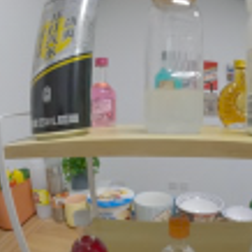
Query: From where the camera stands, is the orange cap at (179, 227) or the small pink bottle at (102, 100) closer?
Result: the orange cap
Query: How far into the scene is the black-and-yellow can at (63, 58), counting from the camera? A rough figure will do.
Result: 15 centimetres
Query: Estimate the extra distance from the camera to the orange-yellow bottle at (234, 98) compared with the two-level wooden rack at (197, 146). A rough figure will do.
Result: 11 centimetres
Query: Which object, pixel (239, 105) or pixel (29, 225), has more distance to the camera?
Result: pixel (29, 225)
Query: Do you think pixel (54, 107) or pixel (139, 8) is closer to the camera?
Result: pixel (54, 107)
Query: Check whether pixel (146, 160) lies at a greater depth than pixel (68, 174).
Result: yes
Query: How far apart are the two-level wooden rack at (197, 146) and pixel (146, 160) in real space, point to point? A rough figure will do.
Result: 193 centimetres
